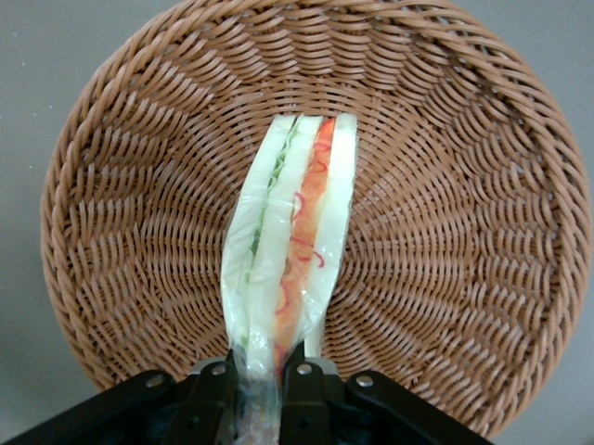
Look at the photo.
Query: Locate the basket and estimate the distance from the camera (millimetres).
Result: (x=139, y=232), 238 mm
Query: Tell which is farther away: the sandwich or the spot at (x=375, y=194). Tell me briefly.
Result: I think the spot at (x=375, y=194).
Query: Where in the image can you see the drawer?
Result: I don't see the drawer anywhere in the frame.
